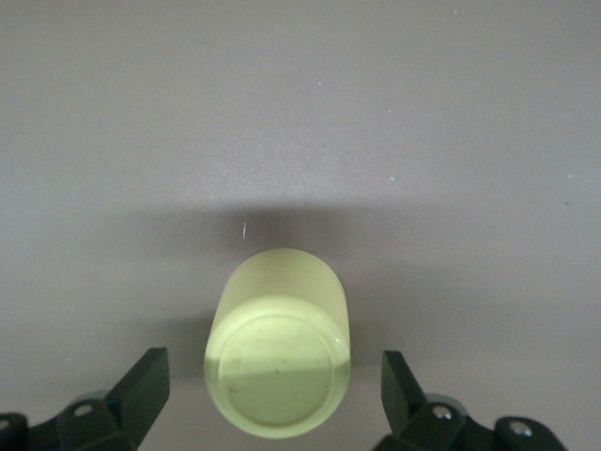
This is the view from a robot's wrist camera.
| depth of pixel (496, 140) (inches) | 8.6 |
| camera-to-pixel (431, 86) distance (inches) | 8.6 |
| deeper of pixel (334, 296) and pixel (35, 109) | pixel (35, 109) |
